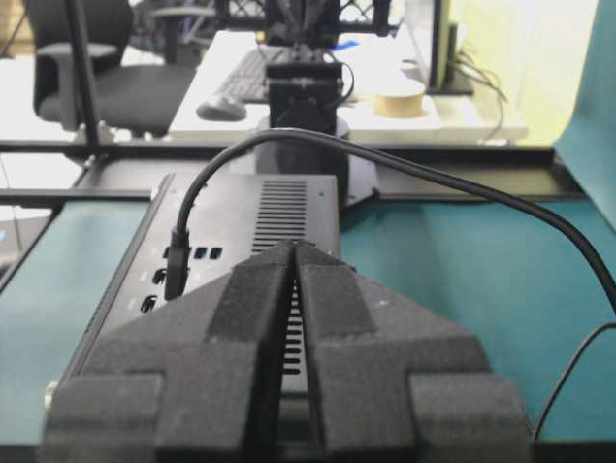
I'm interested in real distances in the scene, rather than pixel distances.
What distance separates pixel <452, 223> from pixel <18, 344>?

roughly 16.9 in

What is the true 3D distance from pixel <606, 36> to pixel <15, 393>?

roughly 24.8 in

Looking at this photo, what's the depth of pixel <18, 344>?

roughly 19.5 in

Give me the depth of pixel <15, 393>.

roughly 17.6 in

